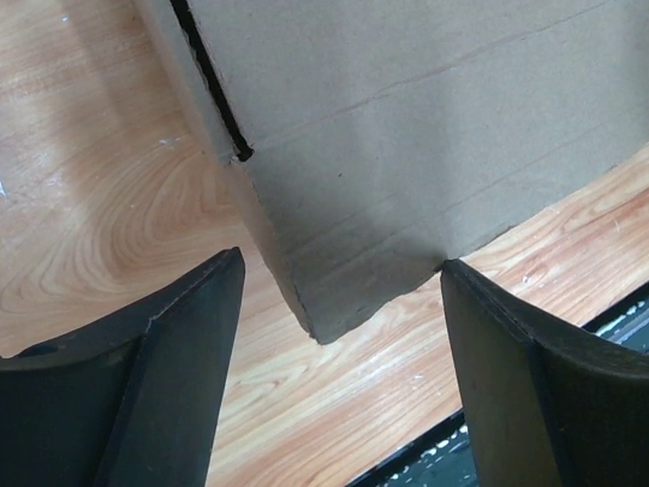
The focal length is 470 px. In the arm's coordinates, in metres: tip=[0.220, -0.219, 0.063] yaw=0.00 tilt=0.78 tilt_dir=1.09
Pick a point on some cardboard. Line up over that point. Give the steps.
Cardboard: pixel (429, 73)
Going straight down, the gripper lands at: (340, 262)
Error right in the image ~ 0.018 m
Error up in the image ~ 0.058 m
Image right, in the arm's axes = (cos(yaw), sin(yaw)) = (cos(0.00), sin(0.00)) = (1.000, 0.000)
Image up, in the arm's axes = (-sin(yaw), cos(yaw)) = (0.000, 1.000)
Move = error right * image right + error up * image up = 0.018 * (1.000, 0.000) + 0.058 * (0.000, 1.000) = (0.018, 0.058) m
Target = tip + move = (0.220, -0.219) + (0.018, 0.058) = (0.238, -0.161) m
Distance to move = sqrt(0.018**2 + 0.058**2) = 0.061 m
Lined up before the move (within 0.02 m)? 0.061 >= 0.02, so no
